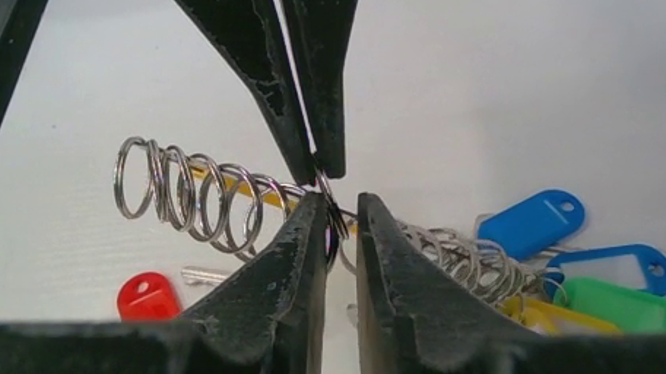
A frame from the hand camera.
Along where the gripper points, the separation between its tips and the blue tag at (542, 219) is 5.3 centimeters.
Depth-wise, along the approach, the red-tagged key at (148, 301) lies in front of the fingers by 2.6 centimeters.
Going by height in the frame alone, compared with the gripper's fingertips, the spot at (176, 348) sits lower.
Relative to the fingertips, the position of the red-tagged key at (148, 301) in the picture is lower.
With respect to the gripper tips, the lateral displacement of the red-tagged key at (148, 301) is 7.9 centimeters to the left.
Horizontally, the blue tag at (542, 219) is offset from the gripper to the right.
